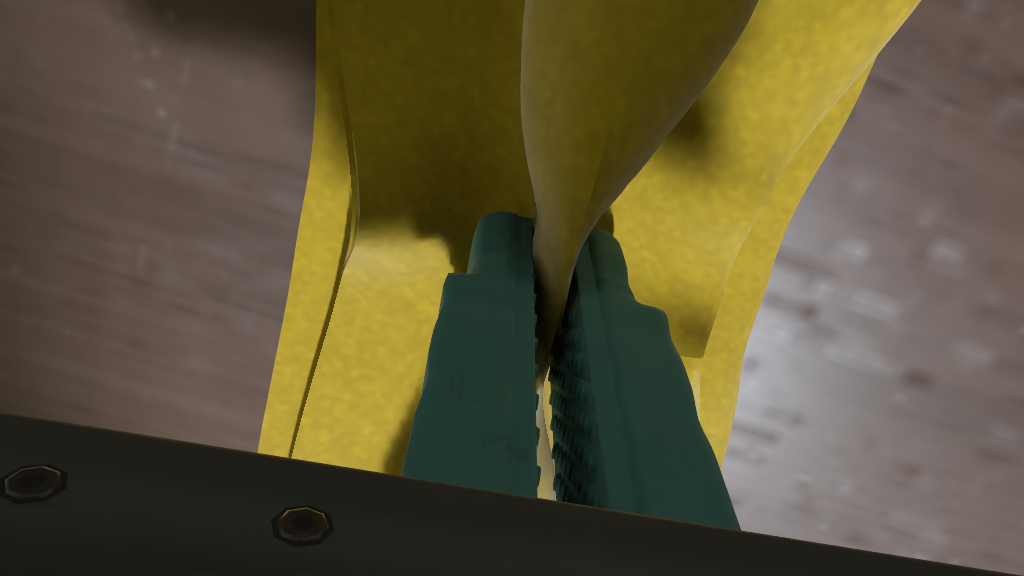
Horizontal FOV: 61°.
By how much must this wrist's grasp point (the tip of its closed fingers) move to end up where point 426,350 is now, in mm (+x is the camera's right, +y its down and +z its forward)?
(-26, 18, 13)

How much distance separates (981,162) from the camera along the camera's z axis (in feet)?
0.60

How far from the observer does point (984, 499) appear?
0.22 metres

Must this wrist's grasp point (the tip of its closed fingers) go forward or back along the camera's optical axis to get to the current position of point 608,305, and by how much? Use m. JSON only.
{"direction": "back", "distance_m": 0.042}

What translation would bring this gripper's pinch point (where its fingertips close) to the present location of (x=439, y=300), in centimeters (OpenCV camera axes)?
(-2.2, 0.6, 0.7)

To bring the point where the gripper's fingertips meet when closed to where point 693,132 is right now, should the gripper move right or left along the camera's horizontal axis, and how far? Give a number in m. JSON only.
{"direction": "right", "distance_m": 0.031}

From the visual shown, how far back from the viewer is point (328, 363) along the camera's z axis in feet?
0.65

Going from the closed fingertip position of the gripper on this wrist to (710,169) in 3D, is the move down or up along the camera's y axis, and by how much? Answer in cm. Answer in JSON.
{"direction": "up", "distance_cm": 2.1}

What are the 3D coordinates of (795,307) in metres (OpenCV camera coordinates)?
(0.065, 0.004, 0.198)

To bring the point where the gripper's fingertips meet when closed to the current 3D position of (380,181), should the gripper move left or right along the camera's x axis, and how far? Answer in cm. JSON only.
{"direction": "left", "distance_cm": 3.2}

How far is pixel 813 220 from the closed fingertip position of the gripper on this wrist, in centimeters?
6.1

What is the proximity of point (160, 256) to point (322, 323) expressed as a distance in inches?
1.55

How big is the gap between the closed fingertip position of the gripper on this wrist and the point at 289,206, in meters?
0.06

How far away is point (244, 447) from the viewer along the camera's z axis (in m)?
0.22

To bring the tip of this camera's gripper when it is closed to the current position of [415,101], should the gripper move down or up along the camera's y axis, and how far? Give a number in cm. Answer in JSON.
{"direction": "up", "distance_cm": 3.4}

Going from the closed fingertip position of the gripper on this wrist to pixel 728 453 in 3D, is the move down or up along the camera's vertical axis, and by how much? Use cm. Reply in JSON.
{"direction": "down", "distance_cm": 4.5}

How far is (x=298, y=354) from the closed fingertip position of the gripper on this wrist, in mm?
62

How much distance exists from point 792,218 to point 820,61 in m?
0.04

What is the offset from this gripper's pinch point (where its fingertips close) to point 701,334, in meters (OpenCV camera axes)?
(0.035, 0.014, 0.001)

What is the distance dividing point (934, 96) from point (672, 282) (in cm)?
6.6
